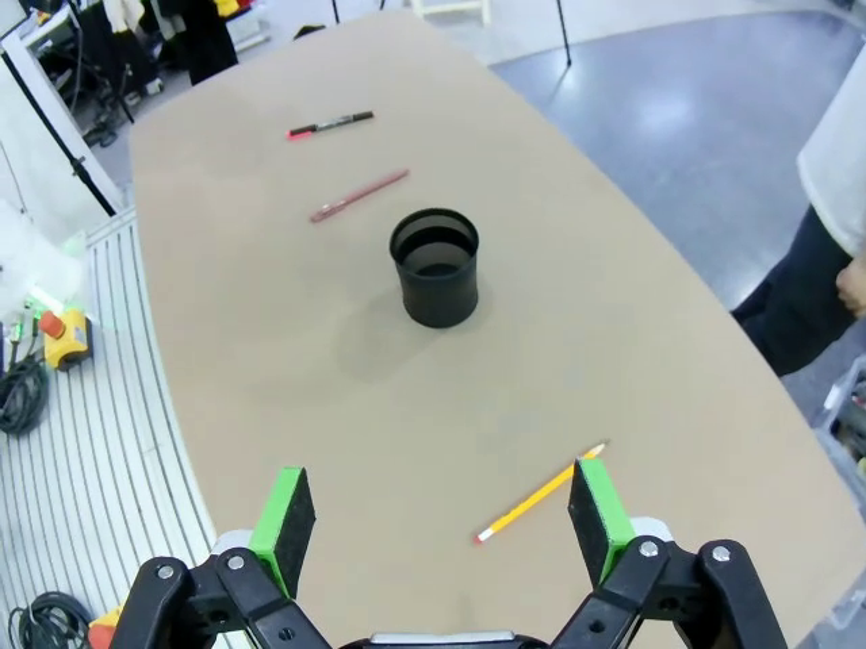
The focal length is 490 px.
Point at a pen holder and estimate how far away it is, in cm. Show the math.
Position in the image: (435, 242)
Edges: (434, 208), (434, 327)
Span in the image = 327 - 208 = 119 px
Physical span ≈ 12.2 cm
Depth = focal length · physical span / span in the image = 490 · 12.2 / 119 = 50.2 cm
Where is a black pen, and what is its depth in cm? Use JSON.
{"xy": [311, 129], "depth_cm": 67.2}
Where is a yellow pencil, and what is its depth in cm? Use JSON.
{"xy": [548, 490], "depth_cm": 43.0}
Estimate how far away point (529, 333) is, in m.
0.508
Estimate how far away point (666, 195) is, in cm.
178.7
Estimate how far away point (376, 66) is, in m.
0.749
